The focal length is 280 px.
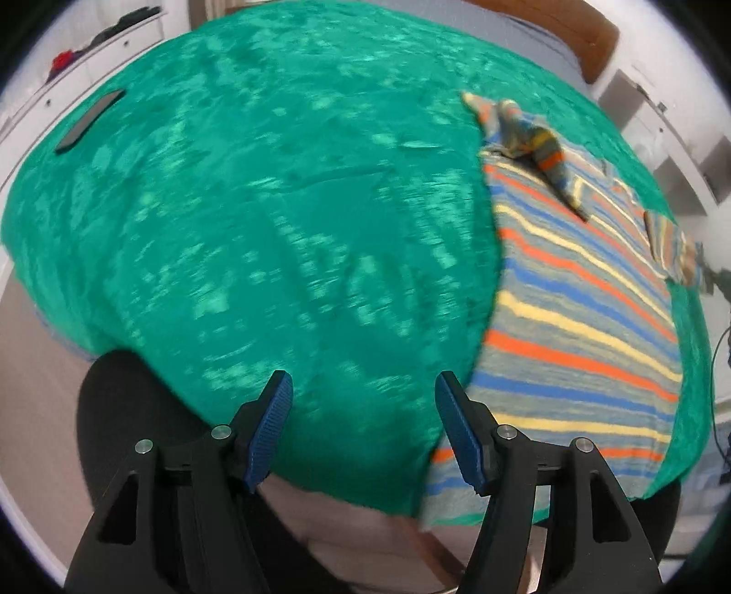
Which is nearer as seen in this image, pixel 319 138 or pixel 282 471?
pixel 282 471

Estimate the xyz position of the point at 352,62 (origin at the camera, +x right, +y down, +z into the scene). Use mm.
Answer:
(-14, -309, 263)

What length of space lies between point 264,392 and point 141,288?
0.12 m

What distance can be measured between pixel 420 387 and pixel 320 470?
67 mm

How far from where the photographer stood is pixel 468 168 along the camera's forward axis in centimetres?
20.3

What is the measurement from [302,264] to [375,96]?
208 mm

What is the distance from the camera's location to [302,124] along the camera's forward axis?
0.20m

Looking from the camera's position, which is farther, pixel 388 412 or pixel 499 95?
pixel 499 95

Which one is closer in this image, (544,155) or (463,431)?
(463,431)

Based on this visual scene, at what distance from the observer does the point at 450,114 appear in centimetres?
23.8

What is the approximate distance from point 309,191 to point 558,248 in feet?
0.63

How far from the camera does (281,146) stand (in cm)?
18.3

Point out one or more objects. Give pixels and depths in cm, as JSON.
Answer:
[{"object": "striped garment", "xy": [575, 320], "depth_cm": 16.2}, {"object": "sleeve", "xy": [534, 136], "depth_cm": 20.3}, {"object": "green cover", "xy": [256, 219], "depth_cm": 15.8}]

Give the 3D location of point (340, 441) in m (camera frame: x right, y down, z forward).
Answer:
(-0.011, 0.069, 0.127)

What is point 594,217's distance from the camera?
8.40 inches

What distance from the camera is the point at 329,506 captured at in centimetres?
12.2

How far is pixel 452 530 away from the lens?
0.375ft

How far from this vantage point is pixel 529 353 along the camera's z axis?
0.492 ft
